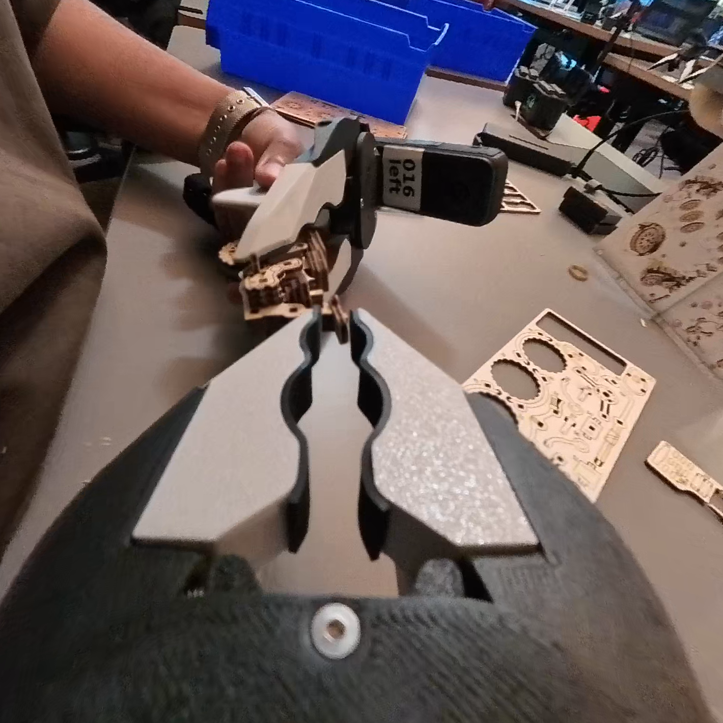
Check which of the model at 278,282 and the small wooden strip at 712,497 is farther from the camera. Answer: small wooden strip
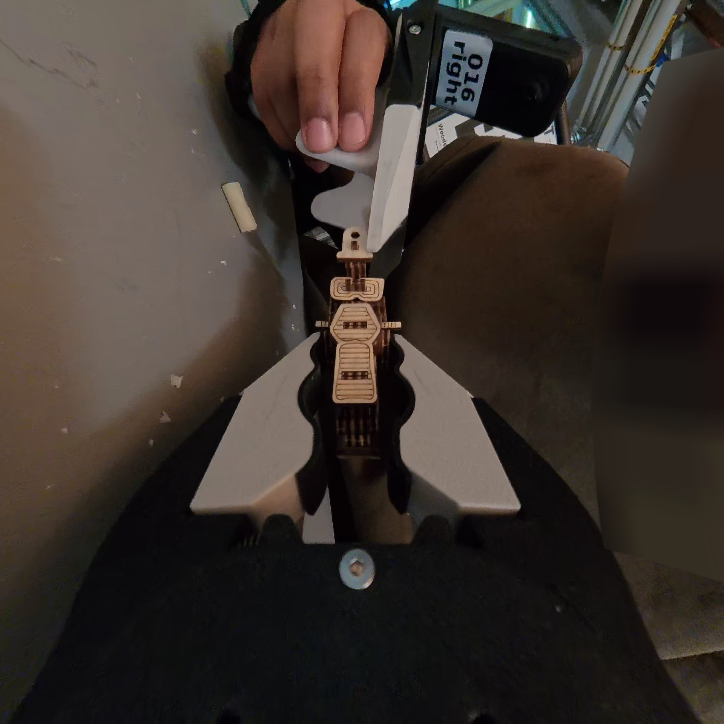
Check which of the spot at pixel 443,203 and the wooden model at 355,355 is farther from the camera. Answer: spot at pixel 443,203
